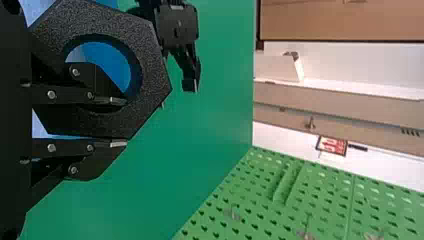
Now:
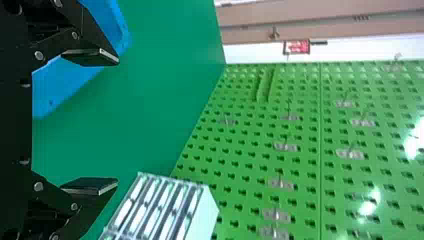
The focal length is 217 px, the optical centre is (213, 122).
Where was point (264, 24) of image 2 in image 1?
[303, 111]
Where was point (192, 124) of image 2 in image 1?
[195, 205]
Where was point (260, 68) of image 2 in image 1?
[286, 161]
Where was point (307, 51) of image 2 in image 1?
[343, 153]
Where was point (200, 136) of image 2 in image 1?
[199, 224]
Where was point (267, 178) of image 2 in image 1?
out of view
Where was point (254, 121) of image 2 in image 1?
[263, 226]
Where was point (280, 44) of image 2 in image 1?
[314, 137]
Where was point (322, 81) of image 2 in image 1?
[354, 200]
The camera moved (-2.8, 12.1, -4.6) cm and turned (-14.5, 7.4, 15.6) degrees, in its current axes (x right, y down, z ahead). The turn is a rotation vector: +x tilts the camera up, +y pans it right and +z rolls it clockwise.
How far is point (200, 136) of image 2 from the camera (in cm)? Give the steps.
In image 1: (199, 224)
Lens distortion: small
Corrected for the turn = (199, 224) rotated by (14.5, -7.4, -15.6) degrees = (192, 168)
Disparity in y = 168 − 136 = 32 px
Pixels from centre = 168 − 122 = 46 px
Depth = (focal length × move down − pixels from centre × move ahead) / disparity = (217 × 12.1 − 46 × (-4.6)) / 32 = (2625.7 − (-211.6)) / 32 = 2837.3 / 32 = 88.7 cm
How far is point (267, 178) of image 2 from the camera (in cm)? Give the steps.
In image 1: out of view, so can't triangulate
Depth by eye ≈ 69.3 cm
